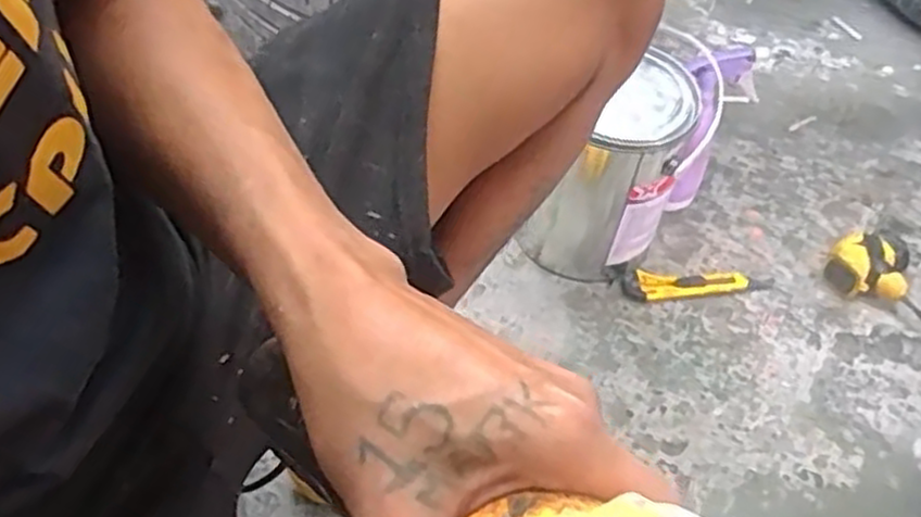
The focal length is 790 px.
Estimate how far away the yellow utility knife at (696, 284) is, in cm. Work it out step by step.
Edge pixels: (620, 285), (772, 285)
True size across the view ~ 17.1 cm
Size in the image = 772 - 620 = 152 px
Distance from the camera = focal length * true size / size in the image = 790 * 17.1 / 152 = 88.9 cm
